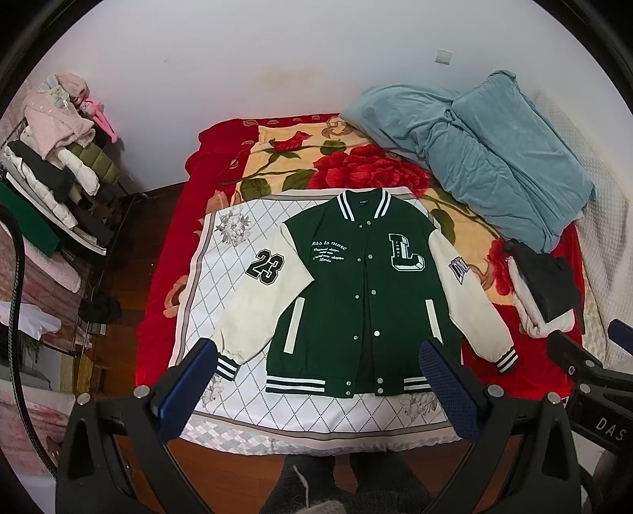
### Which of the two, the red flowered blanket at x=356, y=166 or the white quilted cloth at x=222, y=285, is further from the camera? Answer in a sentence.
Depth comparison of the red flowered blanket at x=356, y=166 and the white quilted cloth at x=222, y=285: the farther is the red flowered blanket.

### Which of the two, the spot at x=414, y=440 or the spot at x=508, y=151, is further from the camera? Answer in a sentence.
Depth comparison of the spot at x=414, y=440 and the spot at x=508, y=151: the farther is the spot at x=508, y=151.

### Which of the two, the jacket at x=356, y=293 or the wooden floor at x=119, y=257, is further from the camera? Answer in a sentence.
Depth comparison of the jacket at x=356, y=293 and the wooden floor at x=119, y=257: the farther is the wooden floor.

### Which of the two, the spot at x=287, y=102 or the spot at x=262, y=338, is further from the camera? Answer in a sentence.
Depth comparison of the spot at x=287, y=102 and the spot at x=262, y=338: the farther is the spot at x=287, y=102.

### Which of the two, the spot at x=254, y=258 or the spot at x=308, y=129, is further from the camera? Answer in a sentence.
Depth comparison of the spot at x=254, y=258 and the spot at x=308, y=129: the farther is the spot at x=308, y=129.

